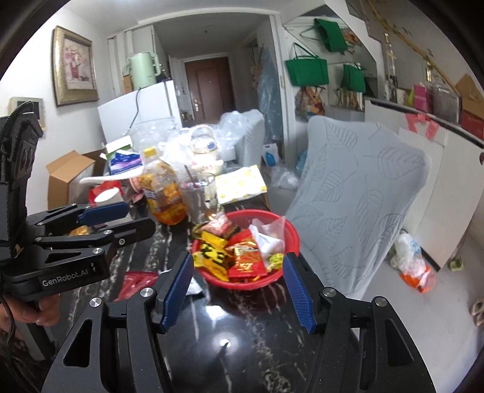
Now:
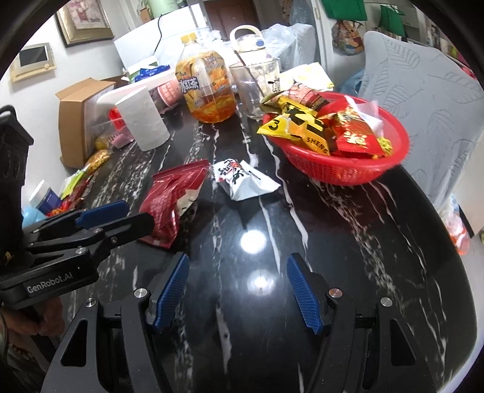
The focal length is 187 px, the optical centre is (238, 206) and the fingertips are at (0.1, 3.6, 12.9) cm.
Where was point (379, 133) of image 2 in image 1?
[276, 250]
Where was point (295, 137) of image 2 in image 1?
[205, 267]
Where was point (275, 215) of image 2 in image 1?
[199, 307]
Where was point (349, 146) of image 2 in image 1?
[238, 273]
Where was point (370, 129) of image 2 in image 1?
[260, 254]
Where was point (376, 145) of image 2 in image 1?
[261, 267]
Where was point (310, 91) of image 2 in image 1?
[226, 222]
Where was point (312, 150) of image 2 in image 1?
[215, 276]
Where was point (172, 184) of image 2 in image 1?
[137, 284]
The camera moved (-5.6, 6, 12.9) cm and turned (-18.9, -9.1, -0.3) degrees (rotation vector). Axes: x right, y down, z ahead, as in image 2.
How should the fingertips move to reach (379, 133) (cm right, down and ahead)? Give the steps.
In image 1: (276, 250)
Lens distortion: too large to triangulate
Depth ≈ 15.8 cm
Right of the camera ≈ 16.4 cm
Down from the camera ≈ -8.5 cm
From the fingertips = (right, down, depth) - fingertips = (16.4, -8.5, 15.8) - (0.1, 3.6, 12.9) = (16.3, -12.1, 2.9) cm
Between the fingers? no
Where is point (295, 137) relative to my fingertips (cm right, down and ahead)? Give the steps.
In image 1: (205, 267)
Lens distortion: too large to triangulate
Depth ≈ 15.3 cm
Right of the camera ≈ 5.1 cm
Down from the camera ≈ -6.2 cm
From the fingertips = (right, down, depth) - fingertips = (5.1, -6.2, 15.3) - (0.1, 3.6, 12.9) = (5.0, -9.8, 2.4) cm
Between the fingers? no
